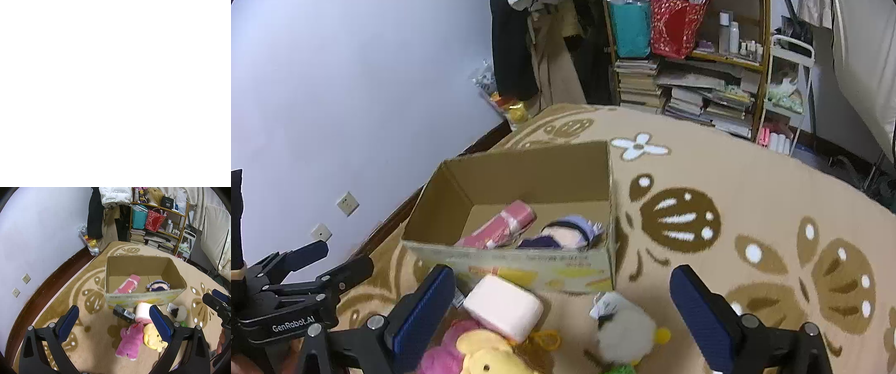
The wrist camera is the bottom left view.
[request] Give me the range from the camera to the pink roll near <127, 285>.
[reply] 31.8 centimeters
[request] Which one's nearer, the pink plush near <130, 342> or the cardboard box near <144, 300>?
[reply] the pink plush
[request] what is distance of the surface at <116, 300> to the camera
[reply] 22.7 centimeters
